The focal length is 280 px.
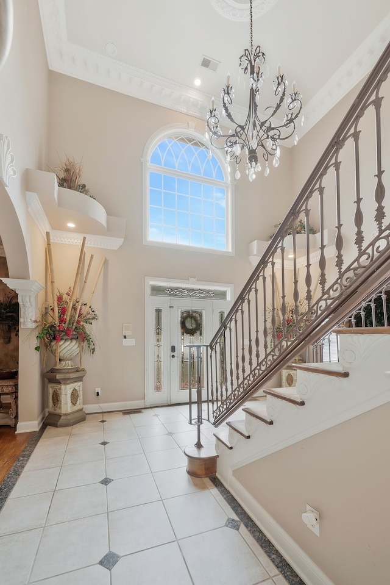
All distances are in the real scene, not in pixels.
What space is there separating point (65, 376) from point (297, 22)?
724 cm

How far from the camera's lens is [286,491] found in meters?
1.89

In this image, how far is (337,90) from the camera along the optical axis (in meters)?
6.07

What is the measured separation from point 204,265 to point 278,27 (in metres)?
4.48

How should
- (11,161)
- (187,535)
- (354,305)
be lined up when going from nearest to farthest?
(354,305)
(187,535)
(11,161)

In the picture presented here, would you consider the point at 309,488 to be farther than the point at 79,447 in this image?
No

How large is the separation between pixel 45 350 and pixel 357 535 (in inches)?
187

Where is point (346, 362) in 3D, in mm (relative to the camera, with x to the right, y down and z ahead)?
(799, 366, 1478)

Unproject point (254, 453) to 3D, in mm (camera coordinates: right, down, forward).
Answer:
(470, 1273, 2217)

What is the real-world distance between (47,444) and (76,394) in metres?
0.99

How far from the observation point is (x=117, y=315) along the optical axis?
5410 mm

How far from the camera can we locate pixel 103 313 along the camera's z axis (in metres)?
5.32

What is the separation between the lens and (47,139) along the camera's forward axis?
5133 mm

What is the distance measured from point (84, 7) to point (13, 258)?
173 inches

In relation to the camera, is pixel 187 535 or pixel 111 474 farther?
pixel 111 474

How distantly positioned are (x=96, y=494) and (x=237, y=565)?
1432mm

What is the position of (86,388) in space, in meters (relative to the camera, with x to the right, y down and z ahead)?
(-1.98, 1.75, 5.09)

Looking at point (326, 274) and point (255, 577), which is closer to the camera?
point (255, 577)

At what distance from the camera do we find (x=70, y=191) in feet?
14.3

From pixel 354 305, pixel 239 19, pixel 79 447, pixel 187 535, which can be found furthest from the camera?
pixel 239 19

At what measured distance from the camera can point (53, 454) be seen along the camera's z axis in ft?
11.2

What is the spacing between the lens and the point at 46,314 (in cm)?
476

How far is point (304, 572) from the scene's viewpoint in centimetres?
171
